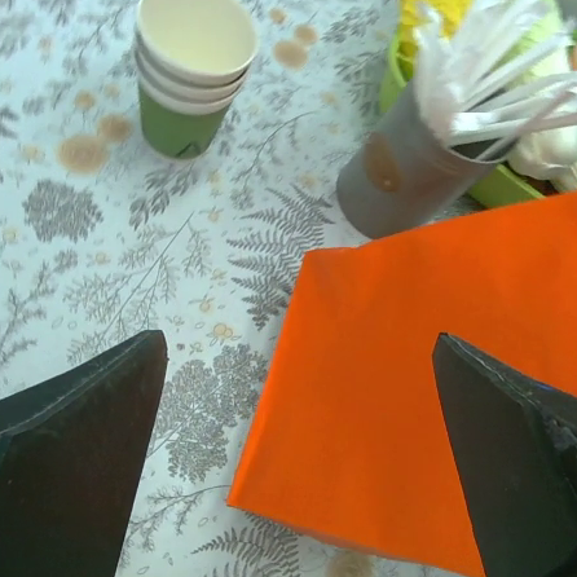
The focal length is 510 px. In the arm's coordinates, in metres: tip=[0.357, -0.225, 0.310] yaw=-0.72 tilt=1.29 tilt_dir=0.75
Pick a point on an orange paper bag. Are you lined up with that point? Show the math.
Orange paper bag: at (566, 285)
Going straight down, the gripper lands at: (177, 438)
Gap right in the image: about 0.158 m
Gap up in the image: about 0.058 m
Image right, in the arm's axes = (cos(yaw), sin(yaw)) = (cos(-0.72), sin(-0.72)) = (0.752, -0.659)
Image up, in the arm's axes = (-sin(yaw), cos(yaw)) = (0.659, 0.752)
Move = gap right * image right + gap up * image up = 0.158 * (0.752, -0.659) + 0.058 * (0.659, 0.752) = (0.157, -0.061) m
Goal = tip + move = (0.357, -0.225) + (0.157, -0.061) = (0.514, -0.286) m
Length of the move = sqrt(0.157^2 + (-0.061)^2) = 0.168 m
Lined up (within 0.02 m)? 0.168 >= 0.02, so no
